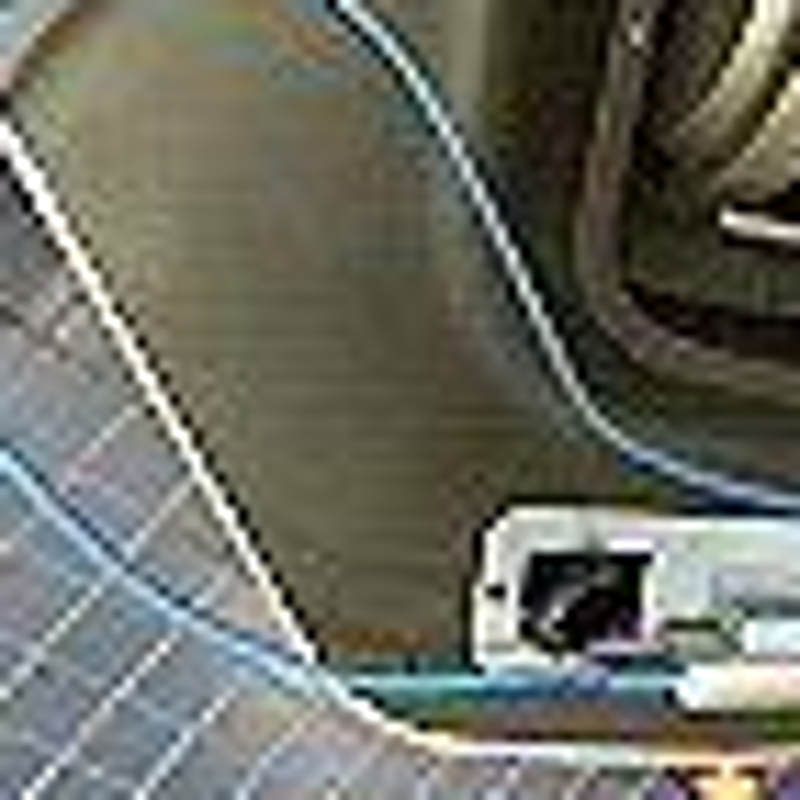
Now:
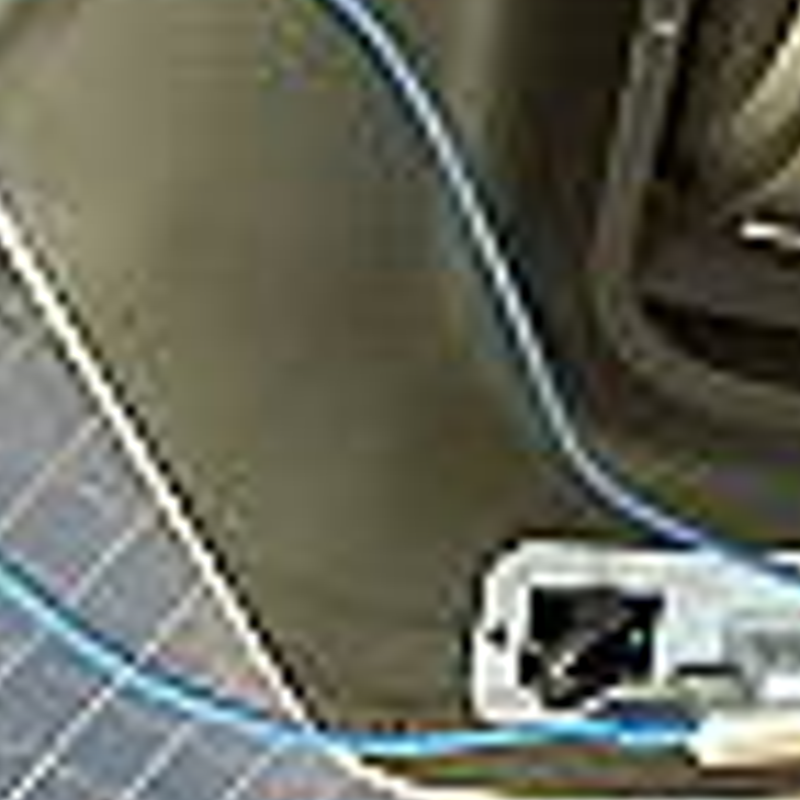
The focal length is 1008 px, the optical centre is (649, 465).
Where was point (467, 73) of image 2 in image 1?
[462, 74]
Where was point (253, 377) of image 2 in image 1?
[274, 352]
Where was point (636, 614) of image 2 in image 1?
[625, 570]
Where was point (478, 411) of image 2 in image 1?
[477, 384]
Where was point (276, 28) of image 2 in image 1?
[294, 38]
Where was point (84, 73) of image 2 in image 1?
[126, 79]
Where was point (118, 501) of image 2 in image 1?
[133, 500]
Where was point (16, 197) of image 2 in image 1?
[70, 195]
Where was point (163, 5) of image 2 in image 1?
[195, 19]
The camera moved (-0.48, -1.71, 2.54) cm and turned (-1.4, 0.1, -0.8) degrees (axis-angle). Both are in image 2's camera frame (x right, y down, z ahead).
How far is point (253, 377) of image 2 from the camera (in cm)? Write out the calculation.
Match in image 1: (274, 352)
Lens distortion: small
Without the rotation = (274, 352) rotated by (1.4, -0.1, 0.8) degrees = (273, 322)
Parallax in y = 322 - 377 = -55 px
Pixels from centre = 322 - 465 = -143 px
Depth = (focal length * move down - pixels from centre * move ahead) / parallax = (1008 * (-1.71) - (-143) * 2.54) / (-55) = (-1723.68 - (-363.22)) / (-55) = -1360.46 / (-55) = 24.7 cm
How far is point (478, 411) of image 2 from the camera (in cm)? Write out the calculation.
Match in image 1: (477, 384)
Lens distortion: small
Without the rotation = (477, 384) rotated by (1.4, -0.1, 0.8) degrees = (476, 357)
Parallax in y = 357 - 411 = -54 px
Pixels from centre = 357 - 465 = -108 px
Depth = (focal length * move down - pixels from centre * move ahead) / parallax = (1008 * (-1.71) - (-108) * 2.54) / (-54) = (-1723.68 - (-274.32)) / (-54) = -1449.36 / (-54) = 26.8 cm
